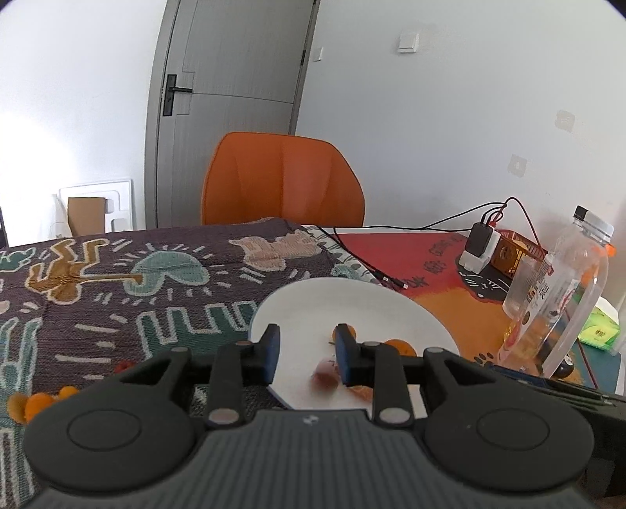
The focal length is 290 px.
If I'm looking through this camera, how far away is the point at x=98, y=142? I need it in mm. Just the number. 1155
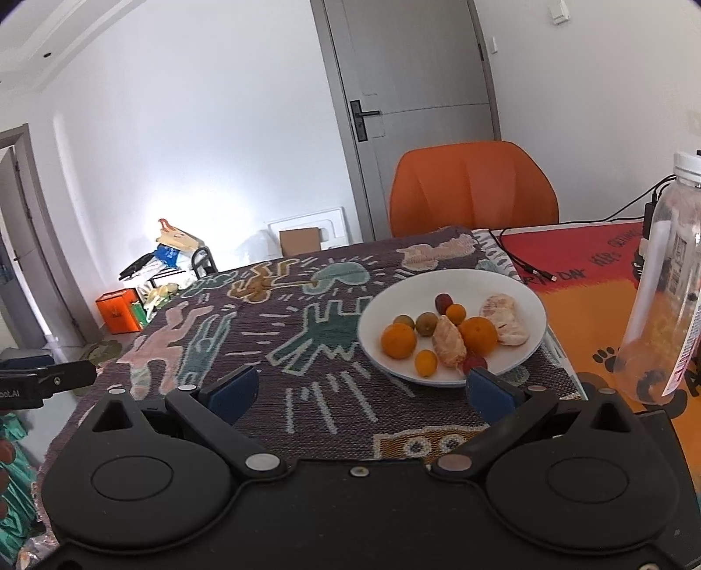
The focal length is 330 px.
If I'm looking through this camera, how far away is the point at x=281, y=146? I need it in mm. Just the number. 1697
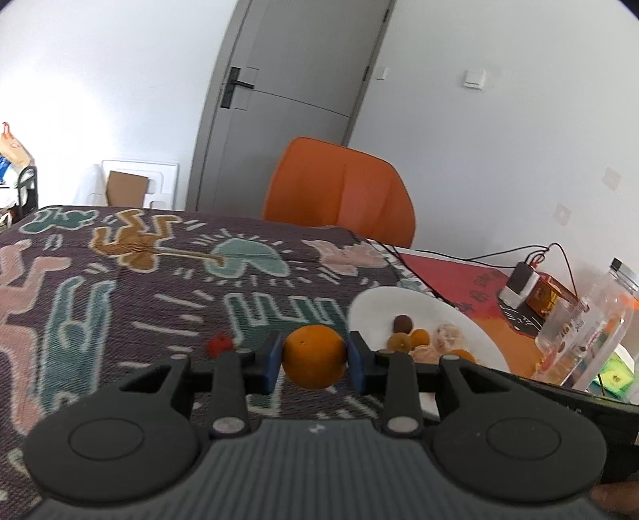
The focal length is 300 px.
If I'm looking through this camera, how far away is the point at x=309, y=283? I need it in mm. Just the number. 395
